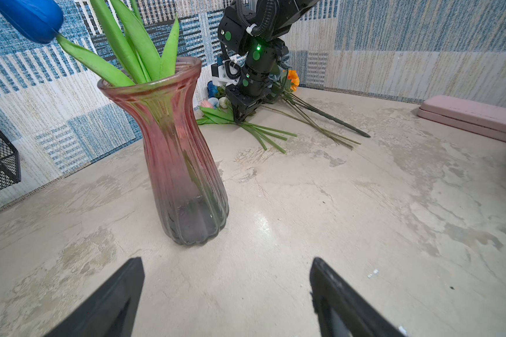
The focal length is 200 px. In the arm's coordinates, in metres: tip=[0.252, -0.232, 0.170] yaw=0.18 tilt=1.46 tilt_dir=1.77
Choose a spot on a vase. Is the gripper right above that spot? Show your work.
Vase: pixel (179, 157)
Where the gripper would land: below the picture
Gap right in the picture ≈ -0.049 m
Gap up in the picture ≈ 0.128 m
Picture right, in the arm's axes = (cos(yaw), sin(yaw)) = (cos(0.18), sin(0.18)) = (0.984, 0.179)
Picture up, in the arm's axes = (-sin(yaw), cos(yaw)) = (-0.179, 0.984)
Move = gap right * picture right + gap up * picture up = -0.049 * (0.984, 0.179) + 0.128 * (-0.179, 0.984) = (-0.071, 0.117) m
New position = tip + move = (0.252, -0.232) + (-0.071, 0.117) = (0.181, -0.115) m
Distance to move = sqrt((-0.071)^2 + 0.117^2) = 0.137 m
Lined up (within 0.02 m)? 0.137 >= 0.02, so no
